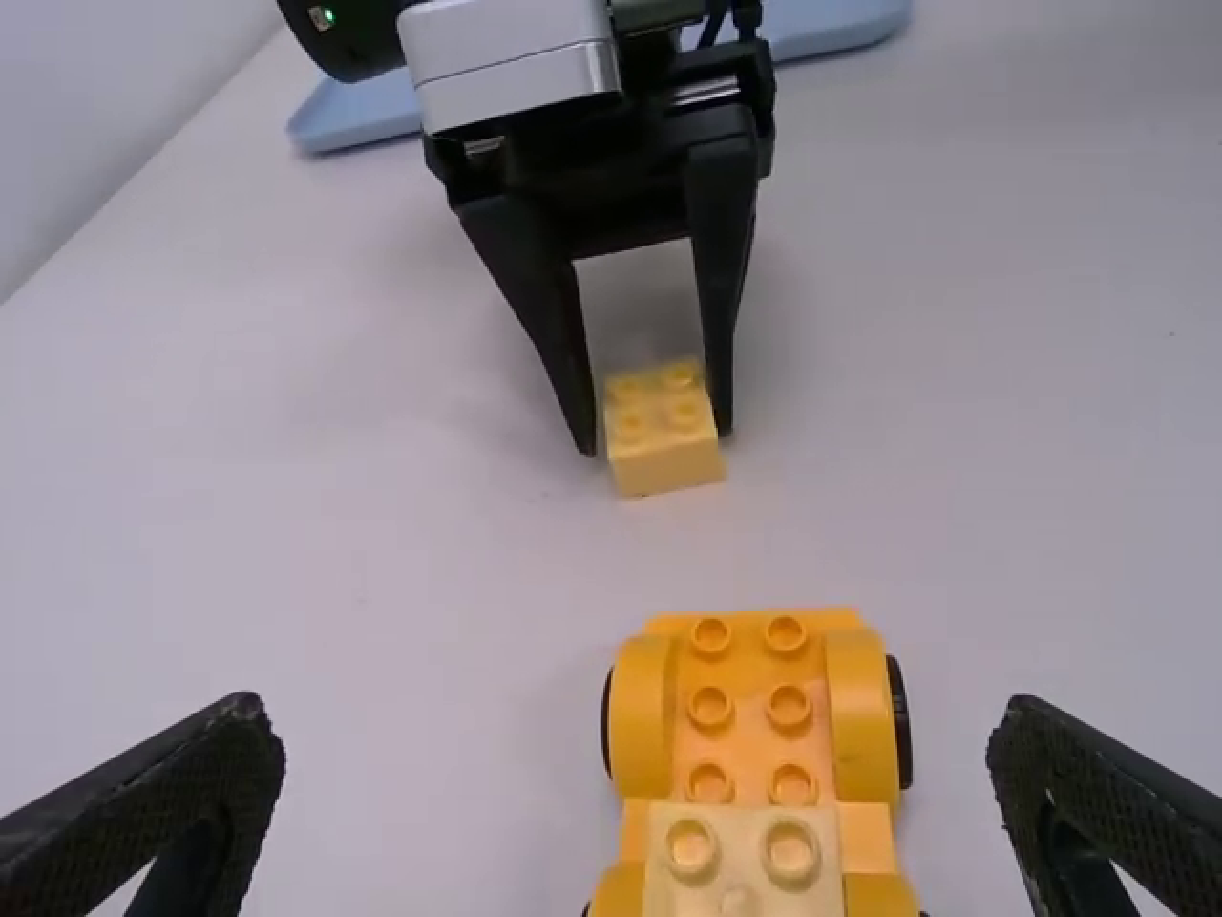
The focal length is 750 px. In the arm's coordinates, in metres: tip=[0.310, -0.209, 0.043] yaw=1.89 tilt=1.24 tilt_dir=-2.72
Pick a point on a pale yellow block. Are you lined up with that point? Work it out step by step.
Pale yellow block: at (741, 866)
Where the gripper would land if it went straight down: (700, 839)
Offset right in the picture: about 0.005 m
Offset up in the picture: about -0.004 m
Picture right, in the arm's axes = (cos(yaw), sin(yaw)) = (cos(1.89), sin(1.89)) = (-0.314, 0.949)
Picture up, in the arm's axes = (-sin(yaw), cos(yaw)) = (-0.949, -0.314)
Move = offset right * picture right + offset up * picture up = 0.005 * (-0.314, 0.949) + (-0.004) * (-0.949, -0.314) = (0.002, 0.006) m
Target = tip + move = (0.310, -0.209) + (0.002, 0.006) = (0.312, -0.203) m
Distance to move = sqrt(0.002^2 + 0.006^2) = 0.006 m
Lined up (within 0.02 m)? 0.006 < 0.02, so yes
